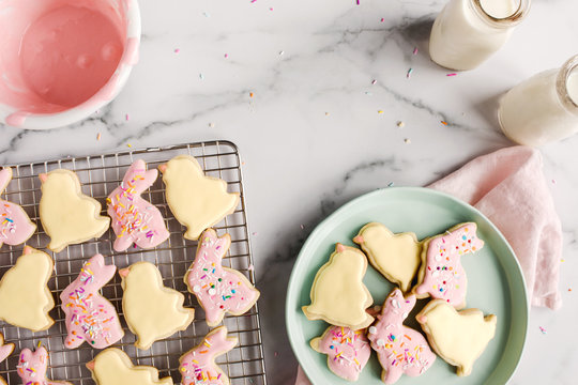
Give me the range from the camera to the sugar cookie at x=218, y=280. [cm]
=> Around 72.2 centimetres.
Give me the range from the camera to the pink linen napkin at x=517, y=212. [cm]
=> Around 74.2 centimetres.
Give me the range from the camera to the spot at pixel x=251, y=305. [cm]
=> Around 72.7 centimetres.
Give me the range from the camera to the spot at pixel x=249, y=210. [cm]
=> Around 76.6 centimetres.
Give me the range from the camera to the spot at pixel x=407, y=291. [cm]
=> Around 73.4 centimetres.
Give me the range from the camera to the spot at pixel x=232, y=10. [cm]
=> Around 77.3 centimetres.
